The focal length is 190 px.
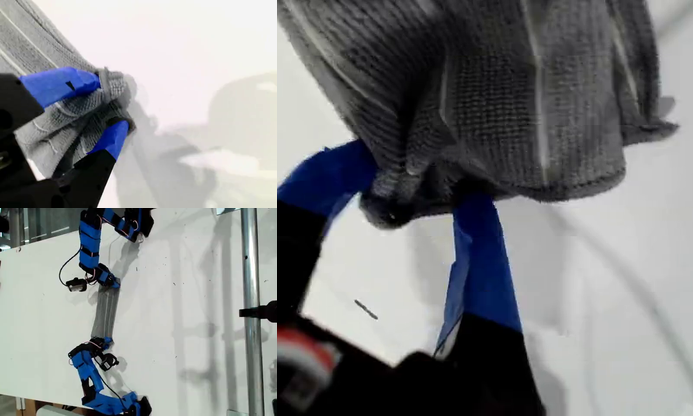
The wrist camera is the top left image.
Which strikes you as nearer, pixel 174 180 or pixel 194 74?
pixel 194 74

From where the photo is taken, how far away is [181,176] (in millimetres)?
155

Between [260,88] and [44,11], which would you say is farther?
[44,11]

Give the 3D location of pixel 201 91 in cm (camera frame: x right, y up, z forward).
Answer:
(4.1, 0.9, 13.3)

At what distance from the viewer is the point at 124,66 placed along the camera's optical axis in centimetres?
14.6

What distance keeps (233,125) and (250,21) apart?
0.065 m

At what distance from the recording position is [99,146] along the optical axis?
0.118 metres

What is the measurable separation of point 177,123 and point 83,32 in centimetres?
9.9

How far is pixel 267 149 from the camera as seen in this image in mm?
129

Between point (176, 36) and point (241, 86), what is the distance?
2.05 inches

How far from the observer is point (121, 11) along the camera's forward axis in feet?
0.448

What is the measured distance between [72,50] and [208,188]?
0.151 metres

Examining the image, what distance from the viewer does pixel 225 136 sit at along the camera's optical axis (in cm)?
13.6

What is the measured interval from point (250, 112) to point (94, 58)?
117 millimetres

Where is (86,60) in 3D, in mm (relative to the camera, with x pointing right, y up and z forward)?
(-42, 34, 153)

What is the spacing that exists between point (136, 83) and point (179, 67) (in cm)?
3.4

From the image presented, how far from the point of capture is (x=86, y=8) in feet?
0.474

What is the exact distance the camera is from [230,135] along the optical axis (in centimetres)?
13.5

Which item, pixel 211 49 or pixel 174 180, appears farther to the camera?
pixel 174 180

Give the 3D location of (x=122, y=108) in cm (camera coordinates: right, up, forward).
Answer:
(-1.4, -0.4, 15.7)

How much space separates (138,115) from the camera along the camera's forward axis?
15.3 cm
